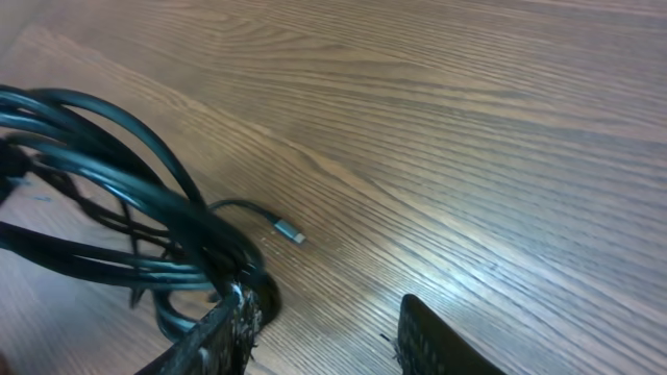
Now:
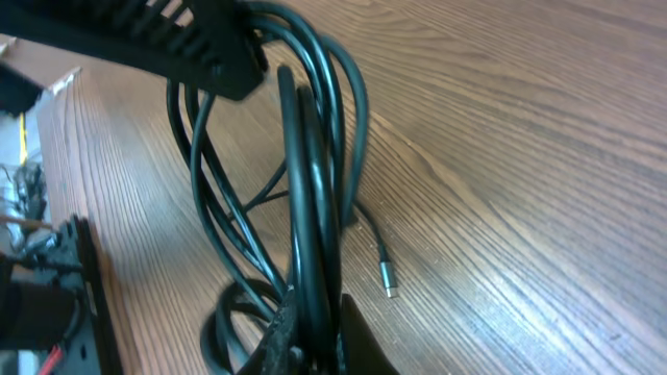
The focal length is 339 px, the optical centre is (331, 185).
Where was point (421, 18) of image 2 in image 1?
[276, 22]
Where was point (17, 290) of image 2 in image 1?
out of view
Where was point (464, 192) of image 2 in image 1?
[348, 176]
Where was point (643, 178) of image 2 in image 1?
[485, 124]
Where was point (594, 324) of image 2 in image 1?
[476, 261]
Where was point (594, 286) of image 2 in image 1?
[470, 229]
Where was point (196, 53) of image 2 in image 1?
moved
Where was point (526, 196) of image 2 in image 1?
[401, 165]
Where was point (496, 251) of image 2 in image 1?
[387, 223]
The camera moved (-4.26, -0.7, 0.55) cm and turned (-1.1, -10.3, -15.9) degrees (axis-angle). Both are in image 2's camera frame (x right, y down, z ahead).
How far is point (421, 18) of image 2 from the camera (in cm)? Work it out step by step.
In image 1: (276, 22)
Lens distortion: small
Without the rotation = (276, 22) rotated by (1.1, 10.3, 15.9) degrees = (384, 14)
Disparity in x = 384 - 421 = -37 px
Pixels from centre = 384 - 331 = 53 px
Depth = (focal length * move right - pixels from centre * move ahead) / disparity = (339 * (-4.26) - 53 * 0.55) / (-37) = (-1444.14 - 29.15) / (-37) = -1473.29 / (-37) = 39.8 cm
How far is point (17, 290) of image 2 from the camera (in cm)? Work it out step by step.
In image 1: out of view, so can't triangulate
Depth by eye ~ 30.9 cm
